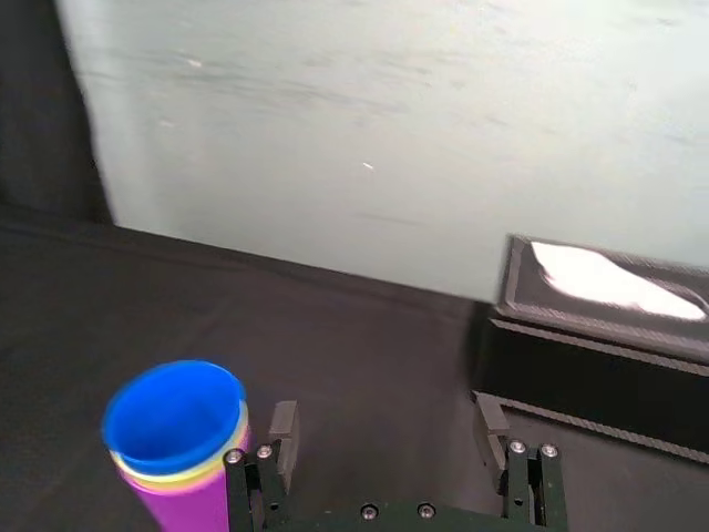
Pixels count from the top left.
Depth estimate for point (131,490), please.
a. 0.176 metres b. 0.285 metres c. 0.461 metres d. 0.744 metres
b

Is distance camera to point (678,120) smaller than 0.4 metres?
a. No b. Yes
a

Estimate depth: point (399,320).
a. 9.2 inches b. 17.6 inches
b

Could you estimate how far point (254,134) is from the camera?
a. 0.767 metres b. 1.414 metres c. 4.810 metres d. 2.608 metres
a

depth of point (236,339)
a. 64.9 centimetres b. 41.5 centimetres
b

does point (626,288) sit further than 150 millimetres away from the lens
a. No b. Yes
b

